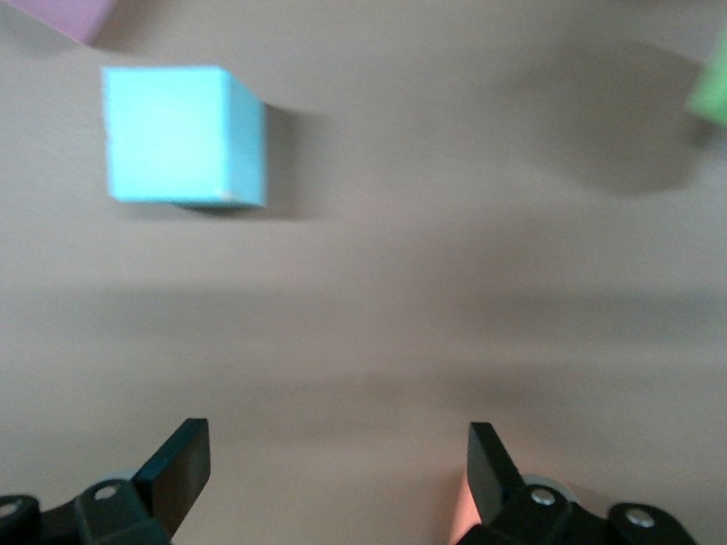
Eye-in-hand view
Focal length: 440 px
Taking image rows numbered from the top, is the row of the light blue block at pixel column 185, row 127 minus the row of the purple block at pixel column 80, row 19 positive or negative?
Positive.

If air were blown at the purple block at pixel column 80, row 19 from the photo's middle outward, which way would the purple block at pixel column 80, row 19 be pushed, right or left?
Left.

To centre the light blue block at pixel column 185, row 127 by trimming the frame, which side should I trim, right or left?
Right.

